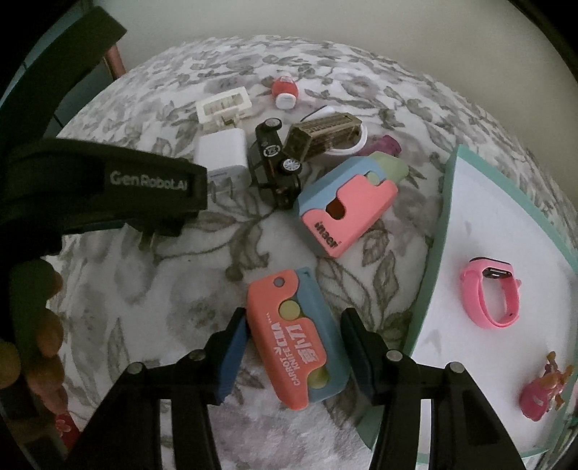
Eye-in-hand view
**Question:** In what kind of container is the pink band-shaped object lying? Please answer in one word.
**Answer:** Tray

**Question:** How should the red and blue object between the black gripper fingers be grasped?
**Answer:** It should be gripped gently but securely by its two long sides.

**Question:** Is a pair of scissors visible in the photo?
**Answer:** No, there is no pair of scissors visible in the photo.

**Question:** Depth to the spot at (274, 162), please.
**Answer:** Roughly 128mm.

